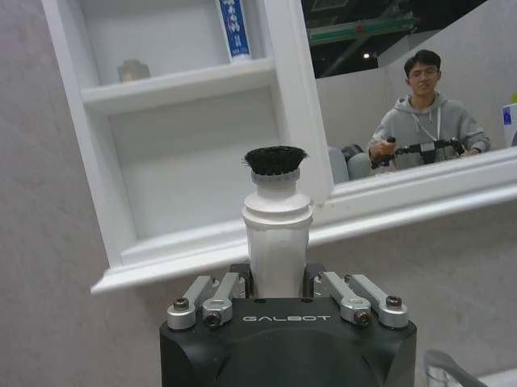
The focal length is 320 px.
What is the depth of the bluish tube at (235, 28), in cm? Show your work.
True size ≈ 3.1 cm
Edge pixels: (224, 31), (245, 27)
Size in the image = sqrt((245 - 224)^2 + (31 - 27)^2) = 21 px
Distance from the camera = focal length * true size / size in the image = 320 * 3.1 / 21 = 47.2 cm
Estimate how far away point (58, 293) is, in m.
0.533
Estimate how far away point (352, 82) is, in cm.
50.7
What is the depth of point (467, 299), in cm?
59.5
